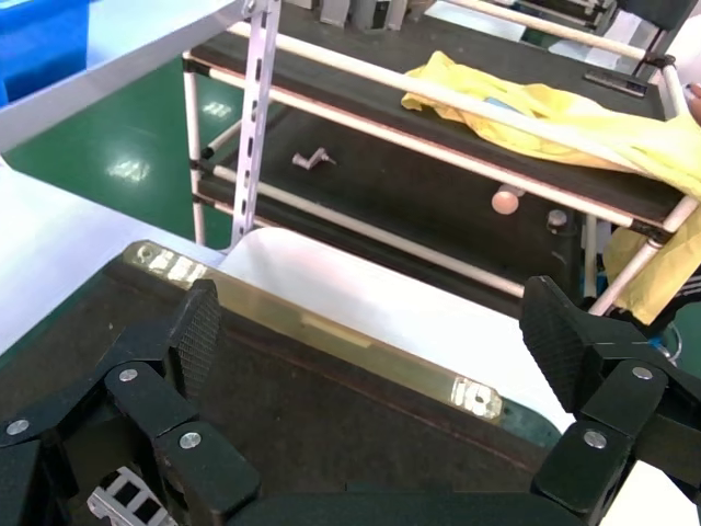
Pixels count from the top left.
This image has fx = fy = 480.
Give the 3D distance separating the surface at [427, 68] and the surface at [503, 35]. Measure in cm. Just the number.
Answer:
69.2
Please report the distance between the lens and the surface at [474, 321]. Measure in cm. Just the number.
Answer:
62.2
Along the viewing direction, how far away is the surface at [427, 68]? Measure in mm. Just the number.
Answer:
1085
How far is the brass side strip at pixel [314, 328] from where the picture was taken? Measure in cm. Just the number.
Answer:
50.6
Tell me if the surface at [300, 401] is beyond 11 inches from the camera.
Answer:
yep
